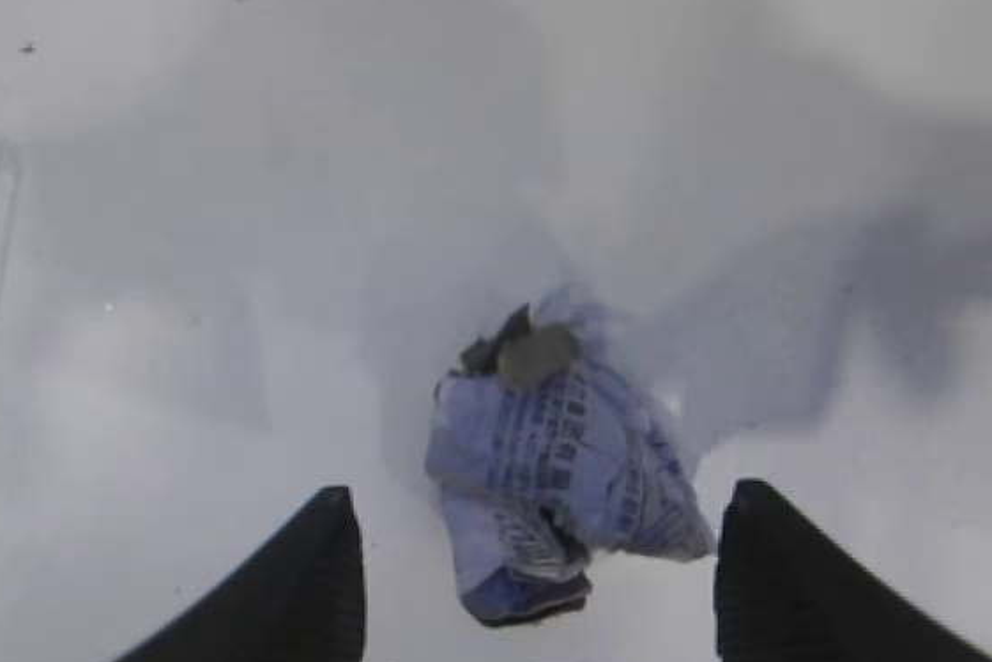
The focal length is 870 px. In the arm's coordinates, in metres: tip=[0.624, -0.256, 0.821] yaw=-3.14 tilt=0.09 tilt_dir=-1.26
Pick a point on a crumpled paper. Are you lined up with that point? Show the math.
Crumpled paper: pixel (561, 468)
Spot straight below the gripper: (535, 504)
Gap right in the image ≈ 0.003 m
Gap up in the image ≈ 0.005 m
Image right, in the arm's axes = (cos(yaw), sin(yaw)) = (cos(-3.14), sin(-3.14)) = (-1.000, -0.002)
Image up, in the arm's axes = (-sin(yaw), cos(yaw)) = (0.002, -1.000)
Move = gap right × image right + gap up × image up = 0.003 × (-1.000, -0.002) + 0.005 × (0.002, -1.000) = (-0.003, -0.005) m
Target = tip + move = (0.624, -0.256) + (-0.003, -0.005) = (0.621, -0.261) m
Distance to move = √((-0.003)² + (-0.005)²) = 0.006 m
Lined up (within 0.02 m)? 0.006 < 0.02, so yes
